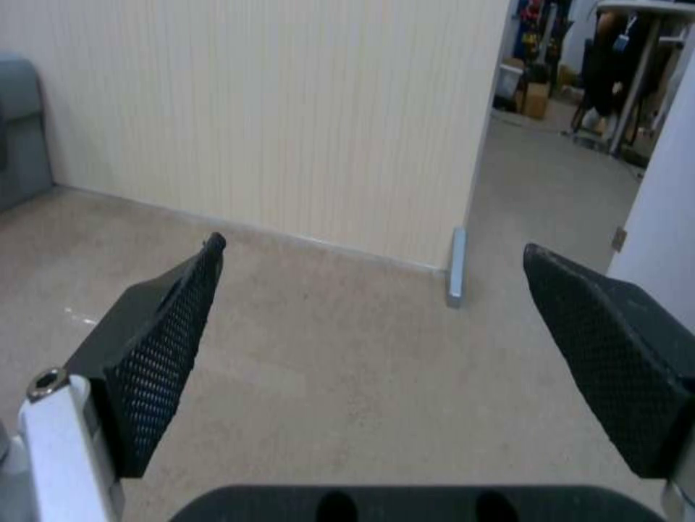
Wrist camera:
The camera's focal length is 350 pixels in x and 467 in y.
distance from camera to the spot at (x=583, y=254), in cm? 126.2 cm
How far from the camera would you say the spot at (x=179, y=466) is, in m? 0.517 m
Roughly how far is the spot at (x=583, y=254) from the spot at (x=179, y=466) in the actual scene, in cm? 133.9 cm
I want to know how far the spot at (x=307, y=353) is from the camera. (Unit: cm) 72.3 cm
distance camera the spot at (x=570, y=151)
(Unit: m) 2.515 m
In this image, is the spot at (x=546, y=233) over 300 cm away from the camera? nope
